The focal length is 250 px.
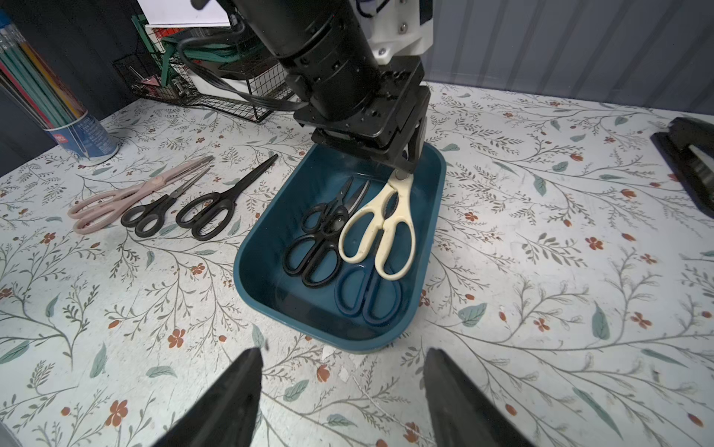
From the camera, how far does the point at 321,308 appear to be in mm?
259

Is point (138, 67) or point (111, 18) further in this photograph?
point (138, 67)

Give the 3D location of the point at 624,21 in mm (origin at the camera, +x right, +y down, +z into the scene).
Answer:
(431, -283, 386)

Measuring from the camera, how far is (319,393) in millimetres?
219

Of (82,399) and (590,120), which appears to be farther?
(590,120)

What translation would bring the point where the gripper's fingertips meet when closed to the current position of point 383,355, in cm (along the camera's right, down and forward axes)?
(3.4, 6.7, 13.7)

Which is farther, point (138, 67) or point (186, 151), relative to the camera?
point (138, 67)

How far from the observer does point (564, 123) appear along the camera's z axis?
419 mm

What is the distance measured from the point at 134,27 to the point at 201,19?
0.406 metres

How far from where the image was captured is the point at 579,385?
0.207 metres

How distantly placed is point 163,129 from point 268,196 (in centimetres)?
33.7

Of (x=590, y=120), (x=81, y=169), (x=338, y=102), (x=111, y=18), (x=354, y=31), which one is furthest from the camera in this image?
(x=111, y=18)

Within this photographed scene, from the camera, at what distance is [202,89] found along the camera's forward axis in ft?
1.746

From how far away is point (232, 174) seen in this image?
0.414m

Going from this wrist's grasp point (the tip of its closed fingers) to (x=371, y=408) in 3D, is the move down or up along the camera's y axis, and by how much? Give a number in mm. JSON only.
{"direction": "down", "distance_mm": 97}

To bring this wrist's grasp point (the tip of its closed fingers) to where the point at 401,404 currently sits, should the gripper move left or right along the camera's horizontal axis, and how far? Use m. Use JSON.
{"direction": "right", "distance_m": 0.046}

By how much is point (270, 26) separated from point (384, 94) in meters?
0.082

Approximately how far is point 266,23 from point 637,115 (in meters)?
0.603

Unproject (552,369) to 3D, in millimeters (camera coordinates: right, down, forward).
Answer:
(177, 120, 215)

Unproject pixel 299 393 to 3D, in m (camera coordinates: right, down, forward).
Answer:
(-0.041, 0.143, 0.220)

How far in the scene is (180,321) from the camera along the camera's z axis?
269mm

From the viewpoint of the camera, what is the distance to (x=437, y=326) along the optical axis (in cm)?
24.3

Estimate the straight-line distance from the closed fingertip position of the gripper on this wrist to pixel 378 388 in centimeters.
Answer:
15.2

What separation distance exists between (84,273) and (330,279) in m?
0.318

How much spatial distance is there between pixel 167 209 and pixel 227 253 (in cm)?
13.9

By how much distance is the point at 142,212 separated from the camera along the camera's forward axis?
365mm

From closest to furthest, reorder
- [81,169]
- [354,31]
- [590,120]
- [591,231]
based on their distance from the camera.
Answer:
[354,31], [591,231], [590,120], [81,169]
